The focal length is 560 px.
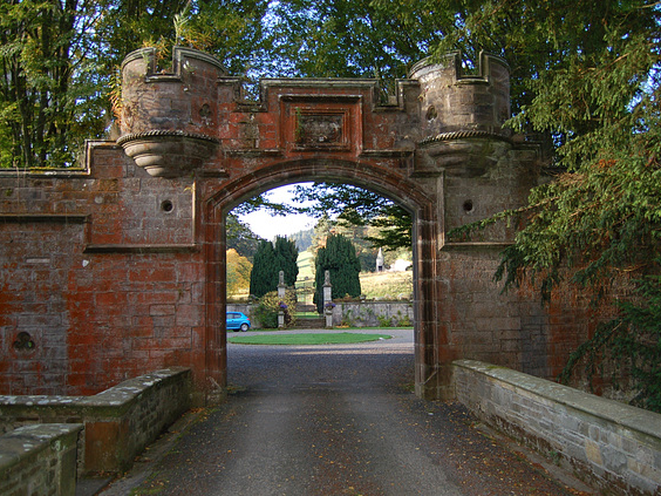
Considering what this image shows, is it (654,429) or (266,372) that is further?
(266,372)

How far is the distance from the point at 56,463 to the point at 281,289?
3040 centimetres

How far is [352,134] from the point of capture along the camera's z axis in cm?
966

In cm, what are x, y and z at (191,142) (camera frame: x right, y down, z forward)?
(-225, -171, 909)

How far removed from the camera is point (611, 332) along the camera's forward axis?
638 cm

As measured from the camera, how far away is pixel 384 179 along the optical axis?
9.63 m

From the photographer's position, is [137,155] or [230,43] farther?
[230,43]

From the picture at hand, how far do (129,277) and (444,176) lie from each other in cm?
560

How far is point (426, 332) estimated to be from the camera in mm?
9482

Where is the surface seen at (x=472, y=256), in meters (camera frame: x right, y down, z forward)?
(2.48, 0.14, 9.67)

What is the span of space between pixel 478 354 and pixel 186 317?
495 centimetres

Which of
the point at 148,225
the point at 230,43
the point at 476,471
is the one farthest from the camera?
the point at 230,43

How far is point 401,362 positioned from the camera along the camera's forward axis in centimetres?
1461

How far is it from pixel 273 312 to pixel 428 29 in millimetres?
21952

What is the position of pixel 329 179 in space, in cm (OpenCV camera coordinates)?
(-1, -121, 992)

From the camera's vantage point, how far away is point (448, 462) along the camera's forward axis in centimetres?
593

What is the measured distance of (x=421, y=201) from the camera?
31.7 feet

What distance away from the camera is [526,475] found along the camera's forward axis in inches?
213

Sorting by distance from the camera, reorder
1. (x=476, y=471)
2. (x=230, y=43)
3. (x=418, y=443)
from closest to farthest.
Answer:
1. (x=476, y=471)
2. (x=418, y=443)
3. (x=230, y=43)

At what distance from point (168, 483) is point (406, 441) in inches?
112

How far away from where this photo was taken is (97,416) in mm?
5658

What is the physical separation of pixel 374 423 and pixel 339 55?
8902 millimetres

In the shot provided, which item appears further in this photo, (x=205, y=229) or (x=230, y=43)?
(x=230, y=43)
